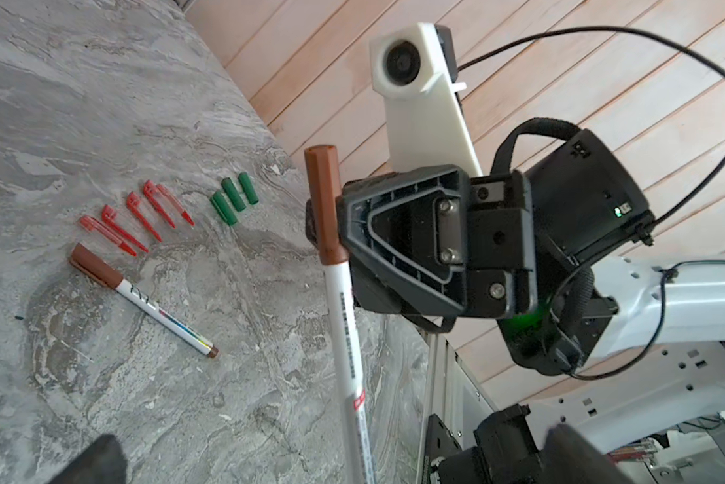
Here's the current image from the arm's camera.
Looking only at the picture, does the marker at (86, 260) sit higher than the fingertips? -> yes
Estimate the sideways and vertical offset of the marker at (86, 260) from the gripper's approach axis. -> left by 18.3 centimeters and down by 10.0 centimeters
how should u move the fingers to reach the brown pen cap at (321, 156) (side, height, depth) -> left by 0.2 centimeters, up by 2.8 centimeters and forward by 9.1 centimeters
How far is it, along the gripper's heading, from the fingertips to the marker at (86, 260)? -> 22.1 centimeters
